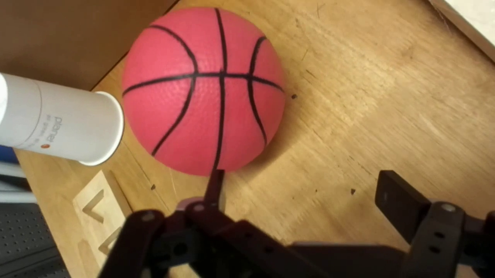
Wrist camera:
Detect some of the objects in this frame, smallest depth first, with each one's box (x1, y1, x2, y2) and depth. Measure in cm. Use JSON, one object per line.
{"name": "red basketball", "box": [123, 8, 285, 175], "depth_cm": 16.9}
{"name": "white paper cup", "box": [0, 73, 124, 166], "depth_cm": 29.2}
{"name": "wooden block with slots", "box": [73, 171, 131, 267], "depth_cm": 31.0}
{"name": "black perforated plastic part", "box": [0, 204, 69, 278], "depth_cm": 76.0}

